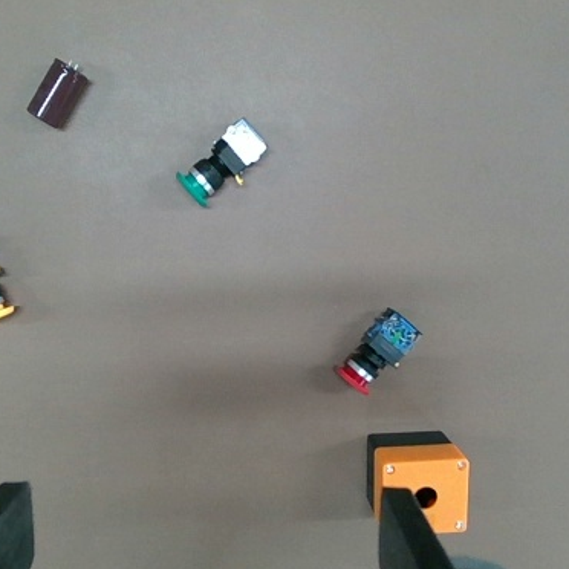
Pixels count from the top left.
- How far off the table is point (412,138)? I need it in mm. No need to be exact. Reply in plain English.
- Relative to the table, the height of point (412,138) is 0 mm.
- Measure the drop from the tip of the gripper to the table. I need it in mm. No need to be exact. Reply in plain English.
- The tool tip's height over the table is 390 mm.
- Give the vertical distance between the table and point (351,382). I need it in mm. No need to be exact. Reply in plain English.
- Point (351,382) is 20 mm above the table.
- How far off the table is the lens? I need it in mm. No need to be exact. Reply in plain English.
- The camera is 542 mm above the table.
